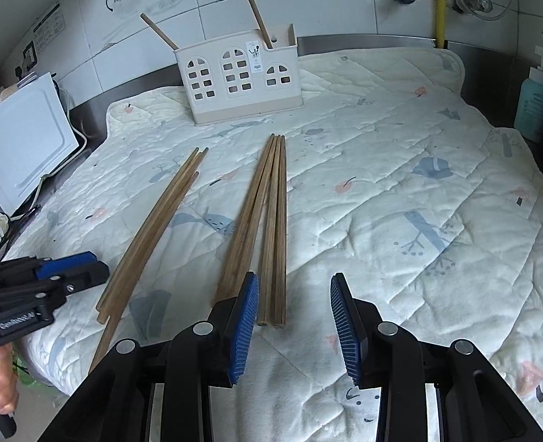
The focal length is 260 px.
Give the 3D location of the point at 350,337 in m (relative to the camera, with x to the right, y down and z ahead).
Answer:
(0.026, 0.039, 0.079)

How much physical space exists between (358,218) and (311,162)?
96 mm

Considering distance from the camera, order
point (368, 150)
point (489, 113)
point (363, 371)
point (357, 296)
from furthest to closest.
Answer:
point (489, 113), point (368, 150), point (357, 296), point (363, 371)

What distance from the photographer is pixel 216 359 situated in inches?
2.80

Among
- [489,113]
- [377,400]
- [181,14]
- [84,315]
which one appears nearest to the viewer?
[377,400]

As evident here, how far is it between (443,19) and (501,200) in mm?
378

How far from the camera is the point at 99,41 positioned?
42.6 centimetres

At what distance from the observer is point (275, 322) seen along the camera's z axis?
144mm

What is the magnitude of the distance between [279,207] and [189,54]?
0.31 m

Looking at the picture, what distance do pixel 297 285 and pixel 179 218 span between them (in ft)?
0.44

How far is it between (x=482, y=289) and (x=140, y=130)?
0.61m

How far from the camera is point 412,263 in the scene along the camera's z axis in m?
0.15

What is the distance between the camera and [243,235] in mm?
204

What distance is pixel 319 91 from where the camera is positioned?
432 mm

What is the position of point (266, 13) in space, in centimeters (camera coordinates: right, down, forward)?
(-1.8, -38.2, 37.6)

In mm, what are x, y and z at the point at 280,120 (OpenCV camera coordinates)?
(11, -148, 369)

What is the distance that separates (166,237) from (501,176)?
33.8 cm

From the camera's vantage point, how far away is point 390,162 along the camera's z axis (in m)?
0.24

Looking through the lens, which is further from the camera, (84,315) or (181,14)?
(181,14)

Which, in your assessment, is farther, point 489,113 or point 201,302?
point 489,113

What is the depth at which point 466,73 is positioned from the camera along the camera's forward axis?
0.34 meters

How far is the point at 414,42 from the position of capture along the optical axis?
1.102 feet

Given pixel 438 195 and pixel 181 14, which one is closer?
pixel 438 195
